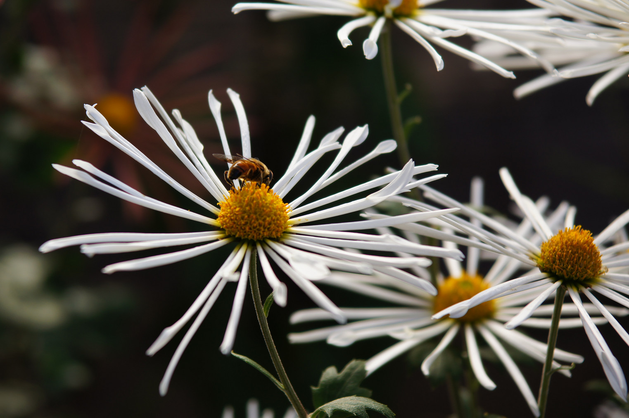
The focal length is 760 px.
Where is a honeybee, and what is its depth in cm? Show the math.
Pixel: (245, 169)
Endpoints: (212, 154), (272, 177)
Size in the image = √((272 − 212)² + (177 − 154)²) = 64 px
Physical size ≈ 1.5 cm
Depth = focal length × physical size ÷ size in the image = 760 × 1.5 ÷ 64 = 17.8 cm
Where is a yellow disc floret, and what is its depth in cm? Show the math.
Pixel: (253, 212)
Endpoints: (221, 210), (287, 215)
Size in the image = √((287 − 221)² + (215 − 210)²) = 66 px
Physical size ≈ 1.4 cm
Depth = focal length × physical size ÷ size in the image = 760 × 1.4 ÷ 66 = 16.1 cm
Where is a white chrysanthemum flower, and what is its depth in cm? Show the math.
Pixel: (257, 216)
Endpoints: (55, 165), (458, 253)
Size in the image = √((458 − 55)² + (253 − 165)²) = 412 px
Physical size ≈ 8.3 cm
Depth = focal length × physical size ÷ size in the image = 760 × 8.3 ÷ 412 = 15.3 cm
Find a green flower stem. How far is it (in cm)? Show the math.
Pixel: (399, 124)
Endpoints: (387, 20), (435, 283)
Size in the image = √((435 − 387)² + (283 − 20)²) = 267 px
Physical size ≈ 6.8 cm
Depth = focal length × physical size ÷ size in the image = 760 × 6.8 ÷ 267 = 19.4 cm
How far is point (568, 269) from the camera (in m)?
0.16
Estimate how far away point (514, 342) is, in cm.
18.7
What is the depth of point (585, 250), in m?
0.16
